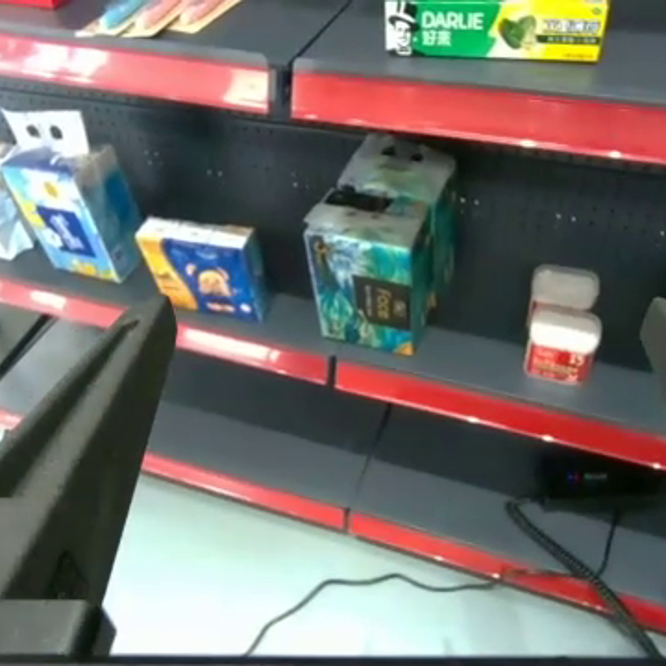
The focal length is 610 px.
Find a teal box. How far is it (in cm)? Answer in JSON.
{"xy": [376, 241], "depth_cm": 68.7}
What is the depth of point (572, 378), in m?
0.761
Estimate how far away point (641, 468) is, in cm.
102.5
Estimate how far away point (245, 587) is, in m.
1.134
